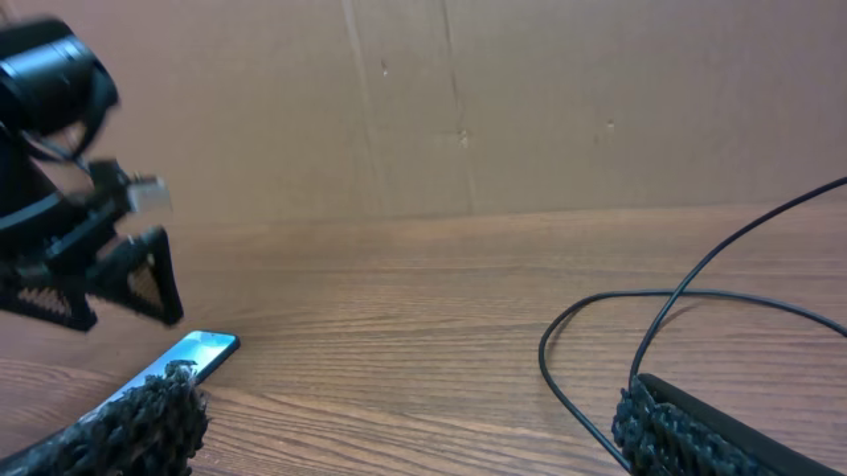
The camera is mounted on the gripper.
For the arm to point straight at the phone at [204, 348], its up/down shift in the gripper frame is 22.1 centimetres down.
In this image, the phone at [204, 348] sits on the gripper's left.
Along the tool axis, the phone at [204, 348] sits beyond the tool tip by 28.4 centimetres.
